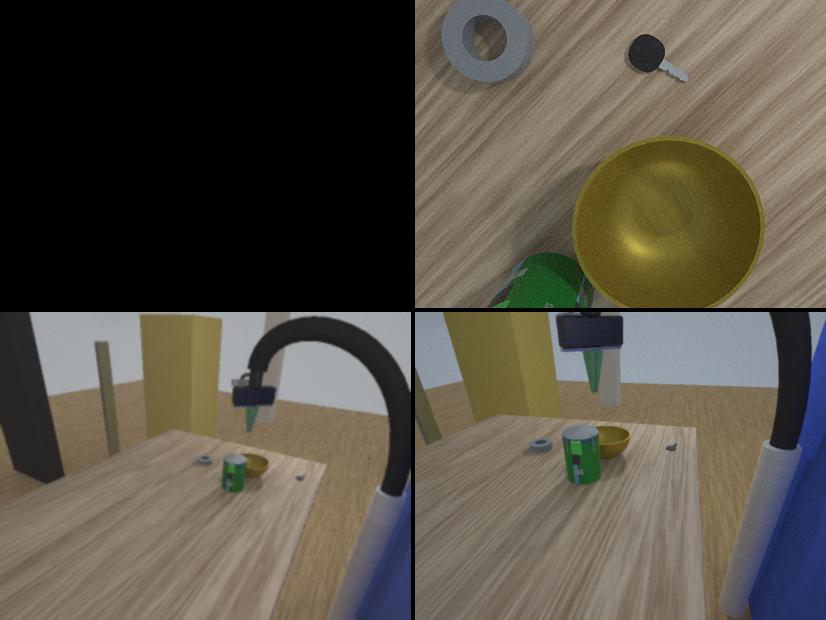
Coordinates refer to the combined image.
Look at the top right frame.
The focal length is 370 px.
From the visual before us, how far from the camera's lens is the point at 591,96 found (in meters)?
0.291

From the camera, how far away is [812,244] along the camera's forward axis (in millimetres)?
304

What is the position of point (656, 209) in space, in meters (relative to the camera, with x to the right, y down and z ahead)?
(0.030, 0.045, 0.300)

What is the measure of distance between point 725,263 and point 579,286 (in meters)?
0.112

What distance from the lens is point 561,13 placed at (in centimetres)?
28.1

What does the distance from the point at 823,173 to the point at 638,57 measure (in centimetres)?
17.7

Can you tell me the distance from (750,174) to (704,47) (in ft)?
0.355

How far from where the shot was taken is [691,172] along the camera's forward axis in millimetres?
290

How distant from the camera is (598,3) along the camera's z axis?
0.914 ft

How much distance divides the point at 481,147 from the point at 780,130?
240 mm

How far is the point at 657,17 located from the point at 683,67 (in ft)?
0.139

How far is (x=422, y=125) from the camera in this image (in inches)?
11.85

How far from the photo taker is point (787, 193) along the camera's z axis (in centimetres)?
29.7

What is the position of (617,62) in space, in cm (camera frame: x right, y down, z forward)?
(-0.2, -7.1, 28.5)

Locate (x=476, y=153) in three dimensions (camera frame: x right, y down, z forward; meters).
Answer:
(-0.116, -0.001, 0.303)

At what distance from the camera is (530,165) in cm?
30.3

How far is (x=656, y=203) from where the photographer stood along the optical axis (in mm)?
299

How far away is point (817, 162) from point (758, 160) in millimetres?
48
